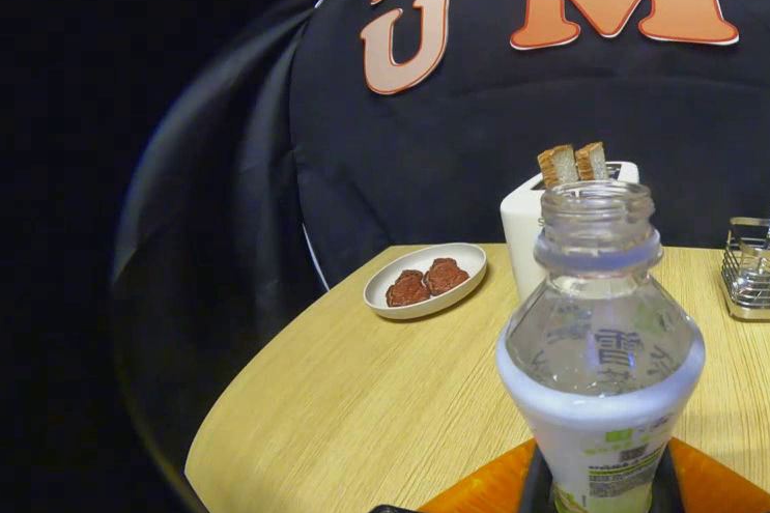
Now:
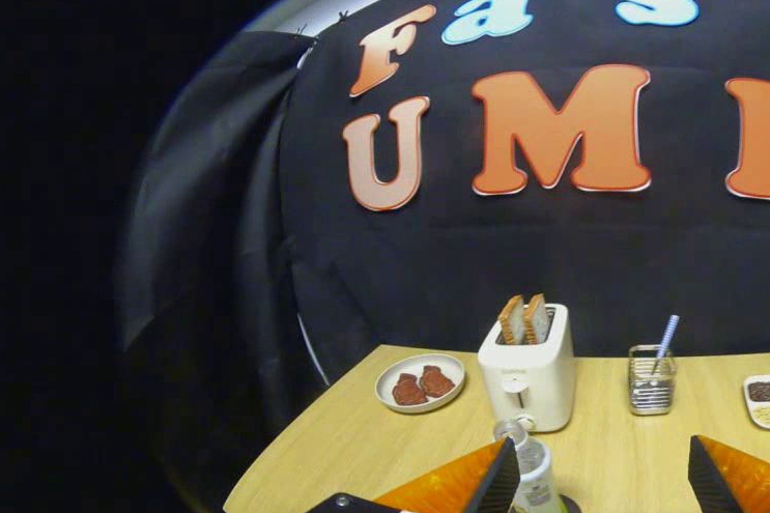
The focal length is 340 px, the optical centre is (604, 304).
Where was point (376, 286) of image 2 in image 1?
[388, 181]
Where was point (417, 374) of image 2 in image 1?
[422, 269]
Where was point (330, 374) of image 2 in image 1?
hidden
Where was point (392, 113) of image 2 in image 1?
[416, 2]
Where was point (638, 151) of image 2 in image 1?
[720, 9]
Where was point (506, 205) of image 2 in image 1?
[552, 59]
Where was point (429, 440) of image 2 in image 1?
[425, 354]
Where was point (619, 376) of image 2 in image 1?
[704, 271]
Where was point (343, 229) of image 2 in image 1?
[354, 124]
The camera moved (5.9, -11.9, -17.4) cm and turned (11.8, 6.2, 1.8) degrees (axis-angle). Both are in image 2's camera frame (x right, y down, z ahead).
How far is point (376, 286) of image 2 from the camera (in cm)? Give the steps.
Match in image 1: (388, 181)
Lens distortion: too large to triangulate
Estimated depth ~ 77.3 cm
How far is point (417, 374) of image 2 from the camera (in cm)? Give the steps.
Match in image 1: (422, 269)
Lens distortion: too large to triangulate
Estimated depth ~ 62.3 cm
